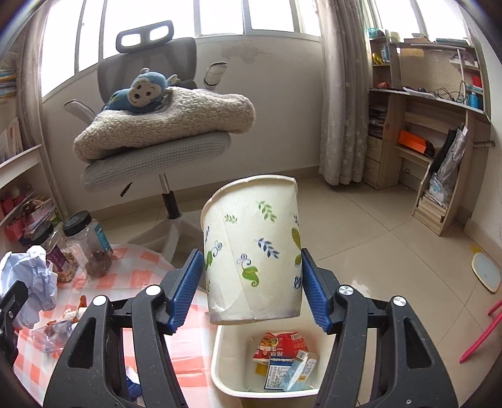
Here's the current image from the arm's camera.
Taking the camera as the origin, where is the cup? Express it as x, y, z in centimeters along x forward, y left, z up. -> (9.9, 0.0, -0.8)
